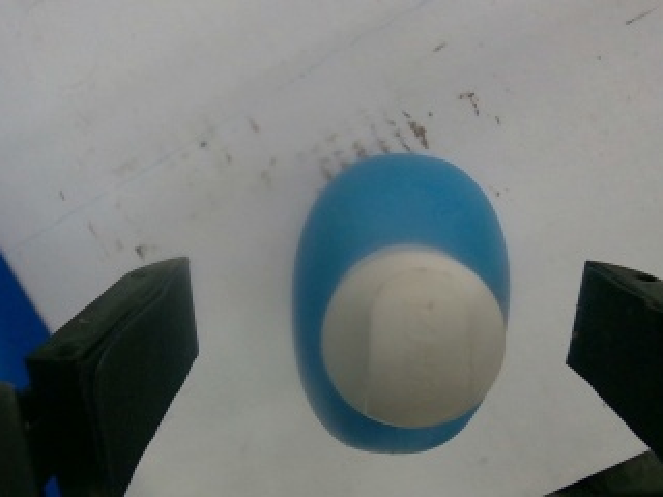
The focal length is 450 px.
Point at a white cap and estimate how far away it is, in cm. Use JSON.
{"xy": [413, 336], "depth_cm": 6.9}
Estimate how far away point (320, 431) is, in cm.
28.3
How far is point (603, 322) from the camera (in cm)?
8.8
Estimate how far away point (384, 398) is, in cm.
7.4
